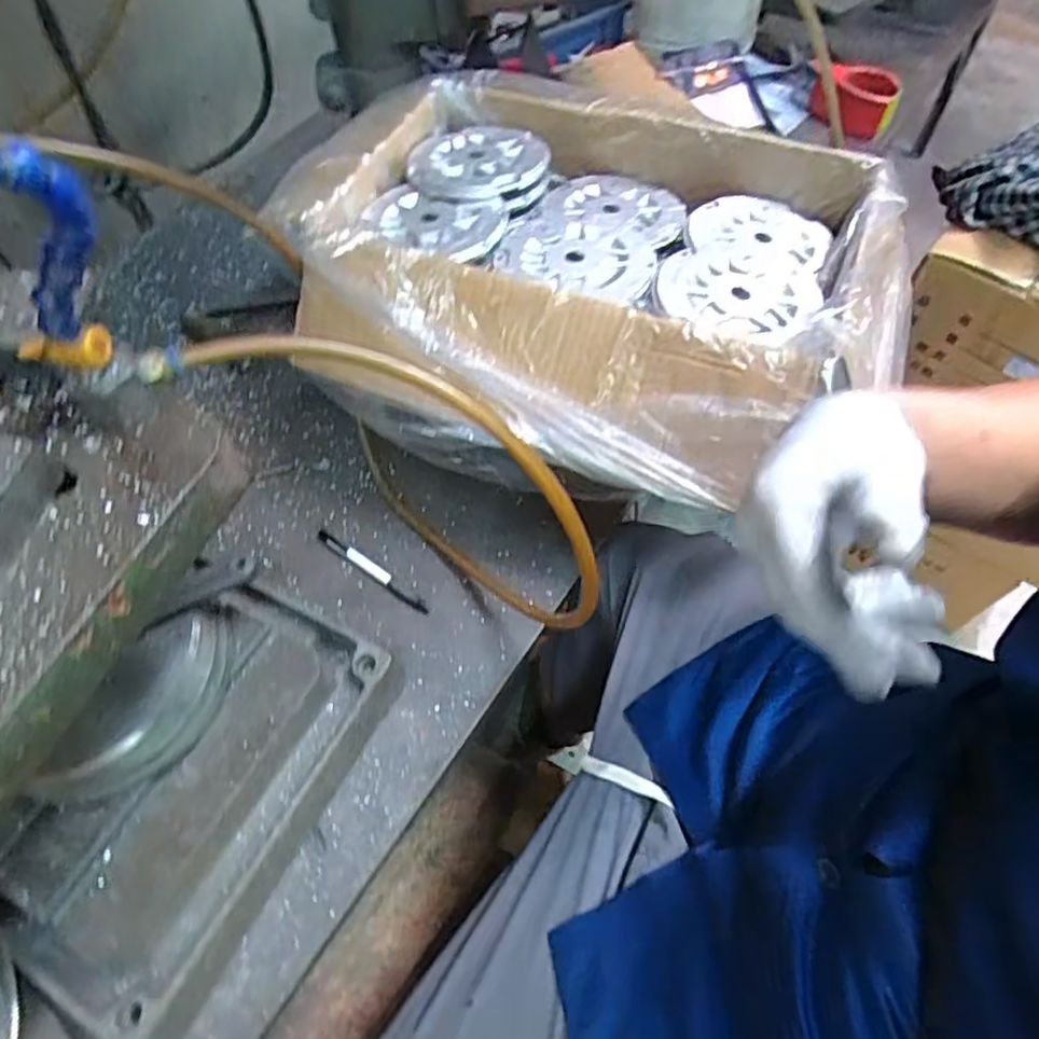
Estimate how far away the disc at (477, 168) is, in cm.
66.5
